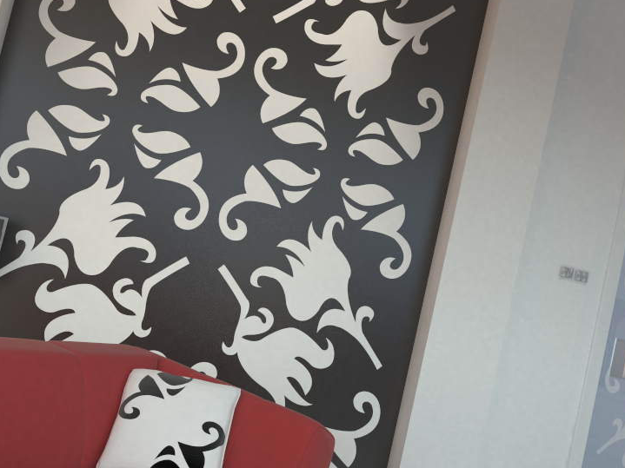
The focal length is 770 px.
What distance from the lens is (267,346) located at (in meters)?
4.01

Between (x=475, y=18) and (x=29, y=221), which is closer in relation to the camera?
(x=29, y=221)

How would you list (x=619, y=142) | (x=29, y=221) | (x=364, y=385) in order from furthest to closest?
(x=619, y=142)
(x=364, y=385)
(x=29, y=221)

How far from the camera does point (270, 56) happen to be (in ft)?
13.3

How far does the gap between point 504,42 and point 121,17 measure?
1.99m

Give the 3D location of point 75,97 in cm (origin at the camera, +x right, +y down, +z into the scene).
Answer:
(-119, -69, 388)

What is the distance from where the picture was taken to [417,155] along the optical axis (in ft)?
13.6

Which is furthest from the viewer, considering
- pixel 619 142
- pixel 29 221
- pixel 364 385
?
pixel 619 142

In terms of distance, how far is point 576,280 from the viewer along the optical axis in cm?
428

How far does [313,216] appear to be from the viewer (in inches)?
160

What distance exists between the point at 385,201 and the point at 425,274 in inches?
17.7

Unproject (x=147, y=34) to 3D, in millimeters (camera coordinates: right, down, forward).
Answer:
(-847, -1025, 3946)

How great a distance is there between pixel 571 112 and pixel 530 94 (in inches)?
15.5

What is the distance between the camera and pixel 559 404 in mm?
4256

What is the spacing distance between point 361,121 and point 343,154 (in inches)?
7.8

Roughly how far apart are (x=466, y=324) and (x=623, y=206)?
1193 mm

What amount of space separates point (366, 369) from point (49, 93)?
7.08 feet

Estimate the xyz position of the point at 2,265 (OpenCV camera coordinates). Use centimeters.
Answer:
(-153, 15, 381)

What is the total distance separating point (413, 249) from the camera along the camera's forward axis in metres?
4.14

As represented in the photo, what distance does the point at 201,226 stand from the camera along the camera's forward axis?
3967 mm

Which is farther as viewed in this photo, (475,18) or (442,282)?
(475,18)

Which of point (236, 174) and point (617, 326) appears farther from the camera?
point (617, 326)

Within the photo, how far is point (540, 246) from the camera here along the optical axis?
426 cm
